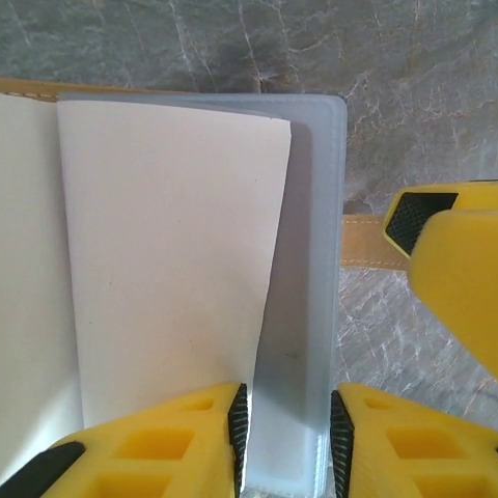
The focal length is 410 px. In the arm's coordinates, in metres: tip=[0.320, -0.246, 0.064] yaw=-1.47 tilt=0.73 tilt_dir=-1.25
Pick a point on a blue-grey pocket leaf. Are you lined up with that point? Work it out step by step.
Blue-grey pocket leaf: pixel (303, 260)
Where the gripper would land if lowered vertically: (273, 389)
Gap right in the image ≈ 0.009 m
Gap up in the image ≈ 0.031 m
Image right, in the arm's axes = (cos(yaw), sin(yaw)) = (cos(-1.47), sin(-1.47)) = (0.101, -0.995)
Image up, in the arm's axes = (-sin(yaw), cos(yaw)) = (0.995, 0.101)
Move = gap right · image right + gap up · image up = 0.009 · (0.101, -0.995) + 0.031 · (0.995, 0.101) = (0.032, -0.006) m
Target = tip + move = (0.320, -0.246) + (0.032, -0.006) = (0.352, -0.252) m
Distance to move = √(0.032² + (-0.006)²) = 0.033 m
Lined up (within 0.02 m)? 0.033 ≥ 0.02, so no
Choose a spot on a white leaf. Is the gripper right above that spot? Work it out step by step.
White leaf: pixel (164, 260)
Where the gripper would land if lowered vertically: (273, 389)
Gap right in the image ≈ -0.017 m
Gap up in the image ≈ 0.033 m
Image right, in the arm's axes = (cos(yaw), sin(yaw)) = (cos(-1.47), sin(-1.47)) = (0.101, -0.995)
Image up, in the arm's axes = (-sin(yaw), cos(yaw)) = (0.995, 0.101)
Move = gap right · image right + gap up · image up = -0.017 · (0.101, -0.995) + 0.033 · (0.995, 0.101) = (0.031, 0.020) m
Target = tip + move = (0.320, -0.246) + (0.031, 0.020) = (0.351, -0.226) m
Distance to move = √(0.031² + 0.020²) = 0.037 m
Lined up (within 0.02 m)? 0.037 ≥ 0.02, so no
